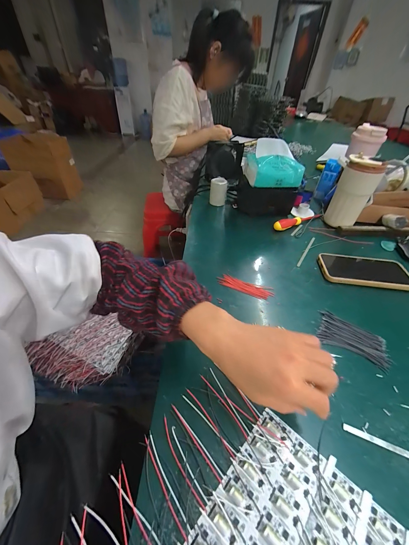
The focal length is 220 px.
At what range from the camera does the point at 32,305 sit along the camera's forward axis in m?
0.228

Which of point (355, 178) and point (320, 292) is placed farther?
point (355, 178)

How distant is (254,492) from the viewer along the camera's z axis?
20.0 cm

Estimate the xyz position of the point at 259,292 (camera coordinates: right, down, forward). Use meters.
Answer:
(0.099, 0.036, 0.389)

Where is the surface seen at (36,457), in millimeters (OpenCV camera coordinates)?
(-212, 233, 273)

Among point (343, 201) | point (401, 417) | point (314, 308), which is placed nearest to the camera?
point (401, 417)

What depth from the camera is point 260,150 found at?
0.486 metres

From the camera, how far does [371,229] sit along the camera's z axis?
55.0cm

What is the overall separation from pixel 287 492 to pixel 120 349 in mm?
493

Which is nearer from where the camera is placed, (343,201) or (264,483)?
(264,483)

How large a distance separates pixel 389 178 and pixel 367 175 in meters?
0.198

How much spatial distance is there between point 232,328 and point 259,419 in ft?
0.380

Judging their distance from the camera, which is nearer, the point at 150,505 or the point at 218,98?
the point at 150,505

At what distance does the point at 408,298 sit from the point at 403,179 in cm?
34.5

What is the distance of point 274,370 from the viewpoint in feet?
0.614

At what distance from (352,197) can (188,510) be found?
1.998 ft

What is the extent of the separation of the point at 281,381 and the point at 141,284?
187mm

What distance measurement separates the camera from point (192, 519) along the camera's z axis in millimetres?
186

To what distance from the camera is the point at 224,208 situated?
606 mm

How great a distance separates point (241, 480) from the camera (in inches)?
8.08

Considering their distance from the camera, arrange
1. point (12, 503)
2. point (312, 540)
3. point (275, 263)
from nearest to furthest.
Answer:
point (312, 540) < point (12, 503) < point (275, 263)

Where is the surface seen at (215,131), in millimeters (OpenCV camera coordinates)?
(46, -609, 932)

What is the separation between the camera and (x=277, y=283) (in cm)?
41.3
